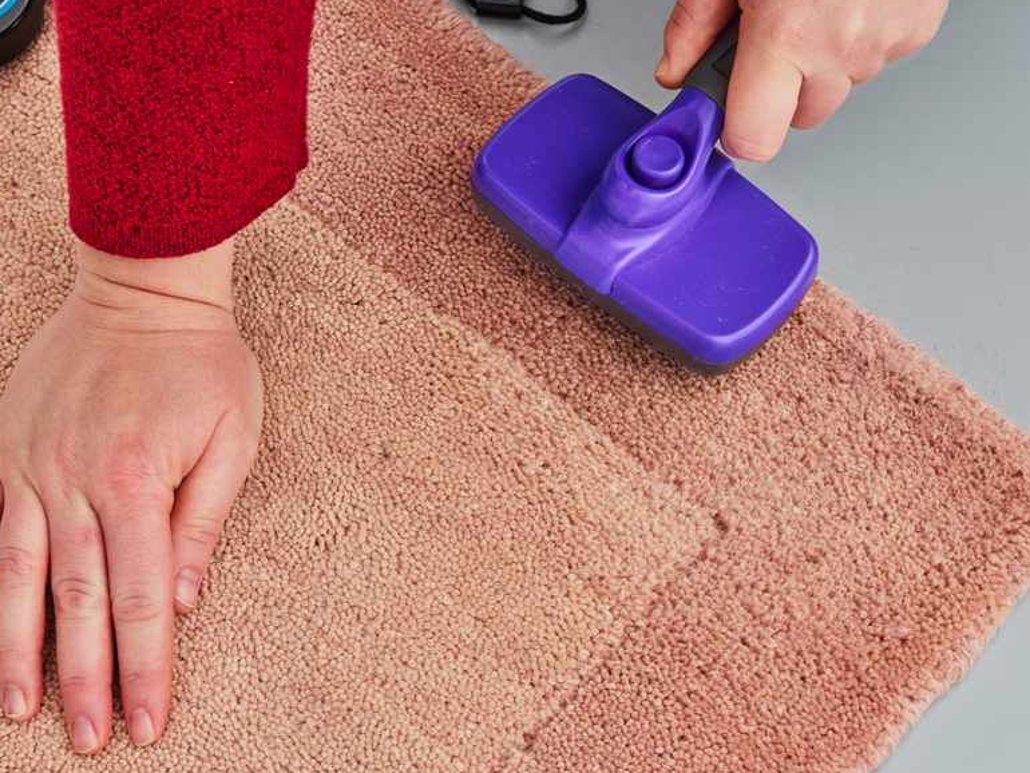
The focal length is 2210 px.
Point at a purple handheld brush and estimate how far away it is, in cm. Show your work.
Position in the image: (649, 209)
Edges: (521, 108), (785, 317)
Size in pixels = sqrt((785 - 521)^2 + (317 - 108)^2) = 337 px
True size ≈ 10.9 cm
Distance = focal length * true size / size in pixels = 2210 * 10.9 / 337 = 71.5 cm
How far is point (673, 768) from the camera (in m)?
0.686
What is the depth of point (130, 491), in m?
0.671
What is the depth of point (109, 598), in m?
0.676
